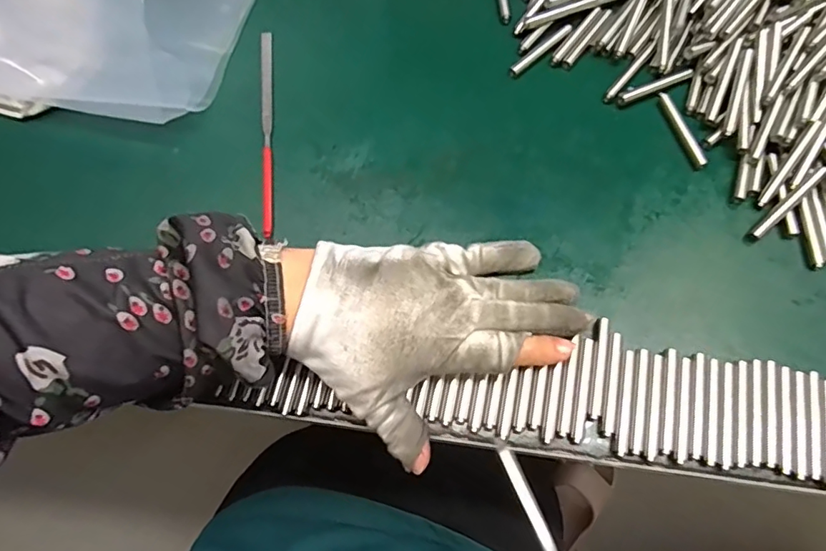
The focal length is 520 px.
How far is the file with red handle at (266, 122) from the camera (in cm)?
34.5
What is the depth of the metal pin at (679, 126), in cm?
34.4
